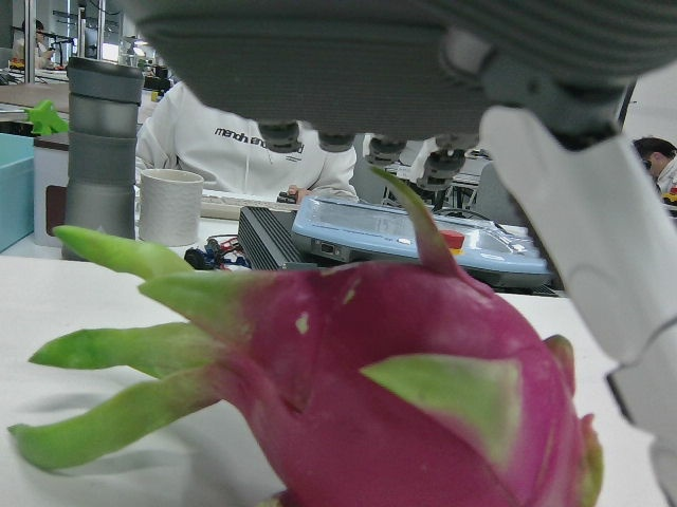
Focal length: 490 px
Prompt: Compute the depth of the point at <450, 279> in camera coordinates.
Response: 147 mm

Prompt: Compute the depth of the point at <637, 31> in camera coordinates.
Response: 63 mm

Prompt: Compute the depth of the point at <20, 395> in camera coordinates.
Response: 226 mm

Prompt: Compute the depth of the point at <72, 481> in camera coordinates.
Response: 187 mm

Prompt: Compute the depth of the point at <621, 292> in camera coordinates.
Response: 73 mm

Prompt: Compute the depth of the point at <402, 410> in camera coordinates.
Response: 128 mm

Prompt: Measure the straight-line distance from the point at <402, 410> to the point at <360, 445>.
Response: 15 mm

